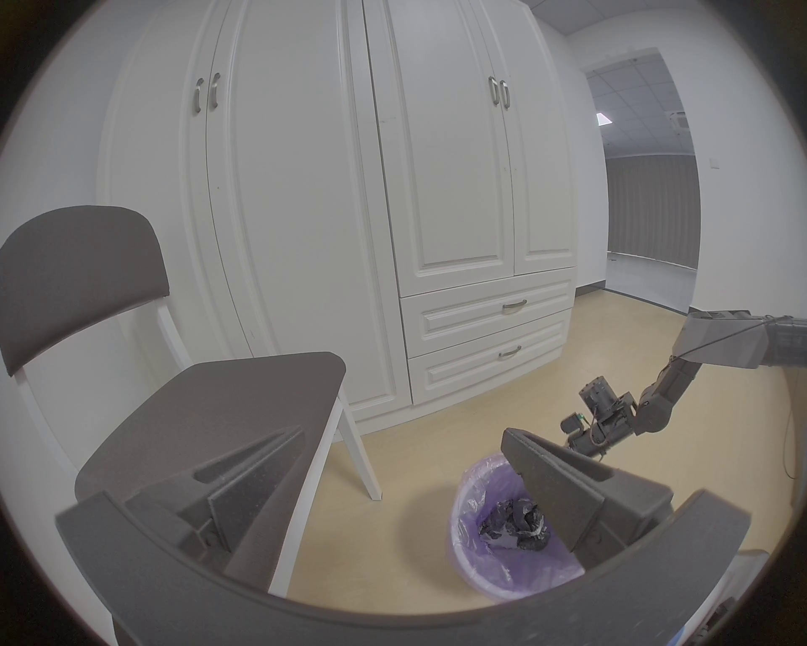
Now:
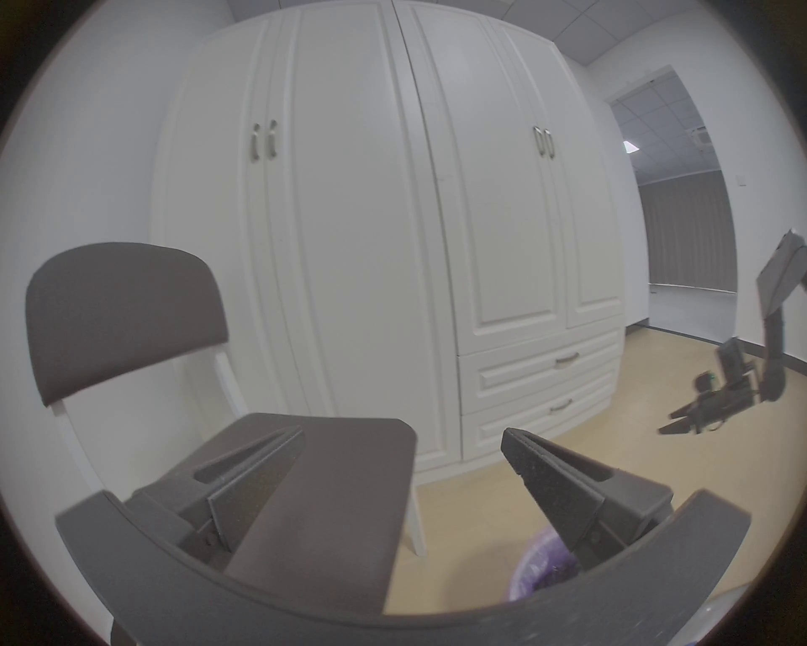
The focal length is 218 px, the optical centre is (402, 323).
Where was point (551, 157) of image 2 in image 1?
[506, 107]
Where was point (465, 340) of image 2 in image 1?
[407, 282]
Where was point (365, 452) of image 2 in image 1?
[292, 381]
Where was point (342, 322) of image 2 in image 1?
[280, 265]
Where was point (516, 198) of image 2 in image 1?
[463, 142]
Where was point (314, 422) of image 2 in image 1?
[251, 362]
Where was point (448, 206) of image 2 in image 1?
[389, 147]
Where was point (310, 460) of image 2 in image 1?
[241, 392]
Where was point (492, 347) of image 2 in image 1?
[435, 289]
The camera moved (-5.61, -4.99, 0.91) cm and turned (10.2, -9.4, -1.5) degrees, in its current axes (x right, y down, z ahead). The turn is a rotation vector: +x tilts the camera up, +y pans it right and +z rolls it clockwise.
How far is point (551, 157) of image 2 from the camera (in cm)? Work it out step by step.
In image 1: (506, 107)
Lens distortion: too large to triangulate
Estimated depth ≈ 49.3 cm
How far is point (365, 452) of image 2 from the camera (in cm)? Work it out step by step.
In image 1: (292, 381)
Lens distortion: too large to triangulate
Estimated depth ≈ 26.2 cm
